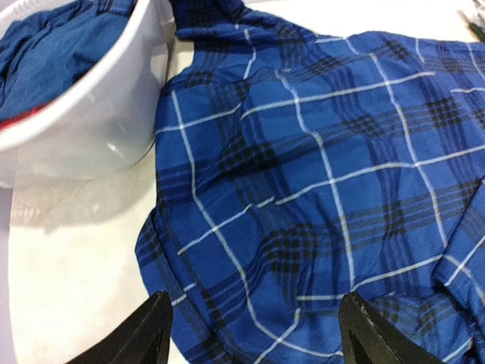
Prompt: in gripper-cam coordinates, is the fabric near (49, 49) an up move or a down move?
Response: up

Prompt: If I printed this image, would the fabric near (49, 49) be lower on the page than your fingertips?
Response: nope

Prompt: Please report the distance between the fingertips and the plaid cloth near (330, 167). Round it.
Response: 18 cm

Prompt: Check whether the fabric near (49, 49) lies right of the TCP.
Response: nope

